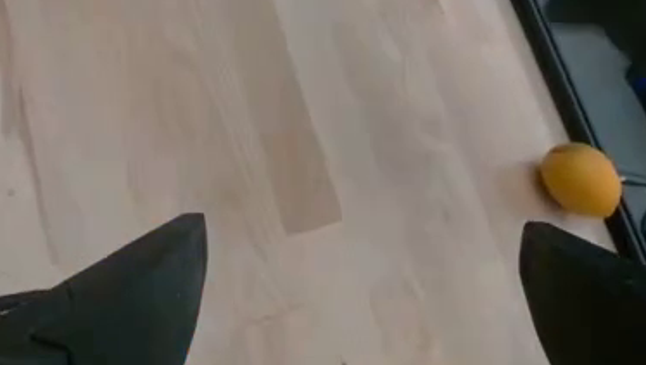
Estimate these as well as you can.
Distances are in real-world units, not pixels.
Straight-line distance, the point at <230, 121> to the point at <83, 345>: 32.5cm.
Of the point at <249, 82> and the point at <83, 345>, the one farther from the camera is the point at <249, 82>.
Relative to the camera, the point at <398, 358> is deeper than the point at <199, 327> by 6.3cm.
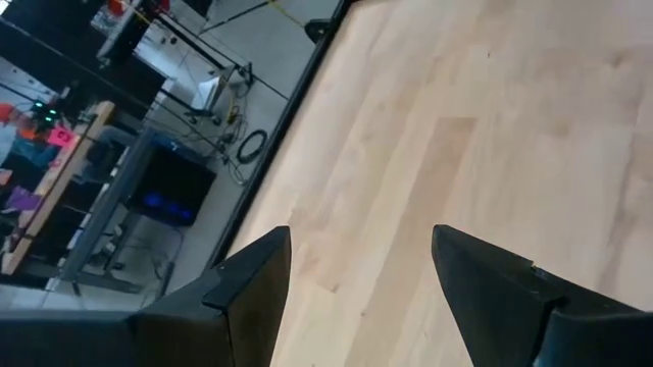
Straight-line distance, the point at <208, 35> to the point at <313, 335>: 506.5cm.
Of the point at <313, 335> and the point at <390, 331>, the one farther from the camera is the point at <313, 335>.
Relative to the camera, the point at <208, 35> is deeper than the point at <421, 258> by 423.7cm.
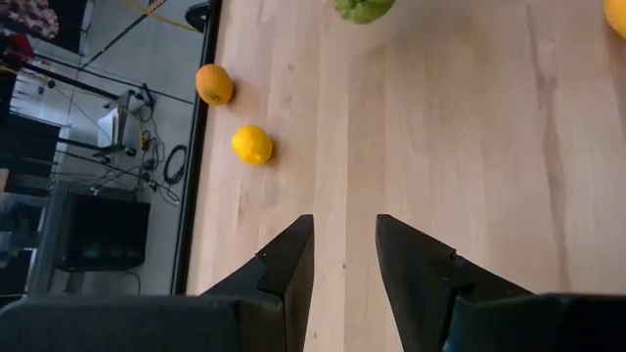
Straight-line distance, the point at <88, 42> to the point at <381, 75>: 577.7cm.
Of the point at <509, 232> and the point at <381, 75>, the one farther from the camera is the point at <381, 75>.
